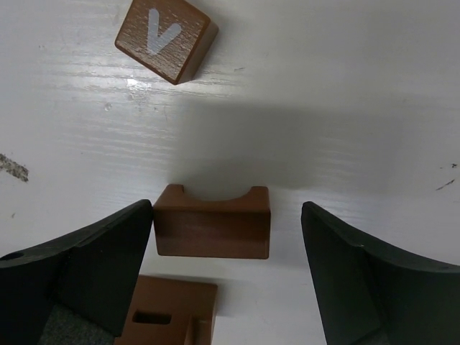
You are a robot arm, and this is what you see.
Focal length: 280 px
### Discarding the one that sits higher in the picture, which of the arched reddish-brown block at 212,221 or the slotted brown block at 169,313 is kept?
the slotted brown block

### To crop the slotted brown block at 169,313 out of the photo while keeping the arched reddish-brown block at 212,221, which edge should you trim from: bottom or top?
bottom

